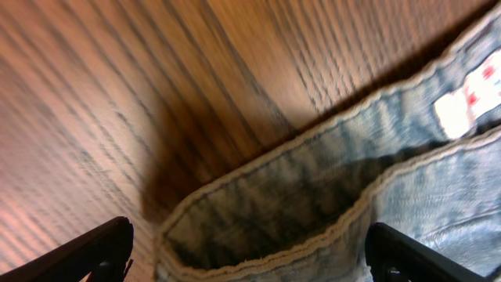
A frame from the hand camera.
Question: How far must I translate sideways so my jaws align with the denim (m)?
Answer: Right: 0.01 m.

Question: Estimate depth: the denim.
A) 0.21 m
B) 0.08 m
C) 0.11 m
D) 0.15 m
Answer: C

